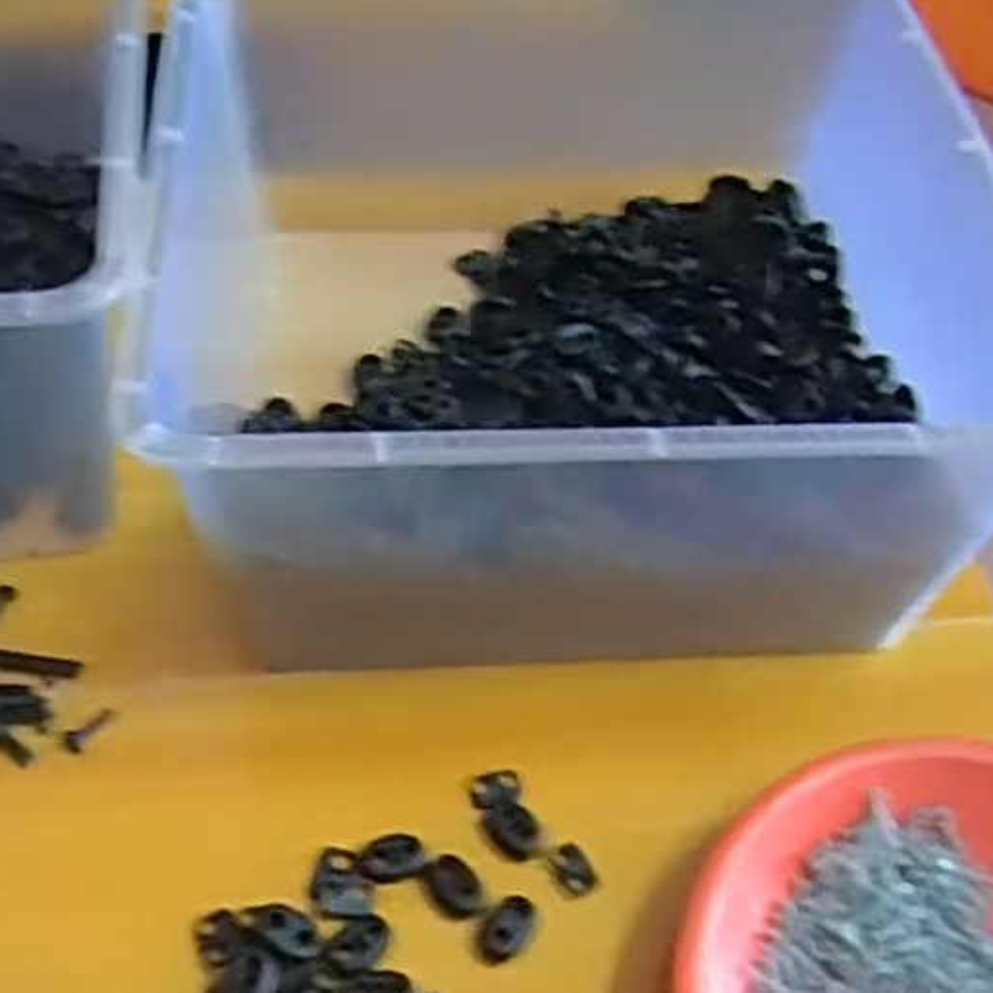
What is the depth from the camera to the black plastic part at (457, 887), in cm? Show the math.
Edge pixels: (453, 854), (453, 919)
Actual size across the line of sight ≈ 2.1 cm
Size in pixels = 919 - 854 = 65 px
Focal length ≈ 1330 px
Distance = focal length * actual size / size in pixels = 1330 * 2.1 / 65 = 43.0 cm
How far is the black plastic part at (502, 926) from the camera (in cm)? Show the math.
Edge pixels: (505, 897), (505, 962)
Actual size across the line of sight ≈ 2.0 cm
Size in pixels = 962 - 897 = 65 px
Distance = focal length * actual size / size in pixels = 1330 * 2.0 / 65 = 40.9 cm
